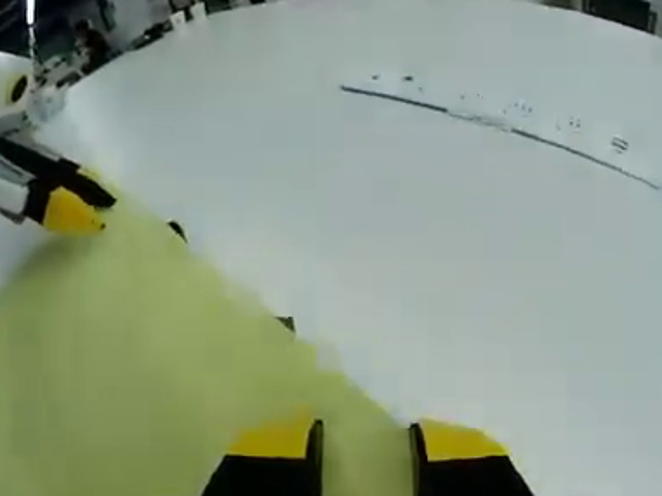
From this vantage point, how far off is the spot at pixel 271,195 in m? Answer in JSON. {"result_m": 0.232}
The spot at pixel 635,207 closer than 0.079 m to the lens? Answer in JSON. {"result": false}
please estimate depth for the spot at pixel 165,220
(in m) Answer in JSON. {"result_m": 0.244}
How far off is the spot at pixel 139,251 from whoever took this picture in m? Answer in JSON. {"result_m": 0.216}
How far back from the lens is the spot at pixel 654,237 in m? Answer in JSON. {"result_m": 0.142}
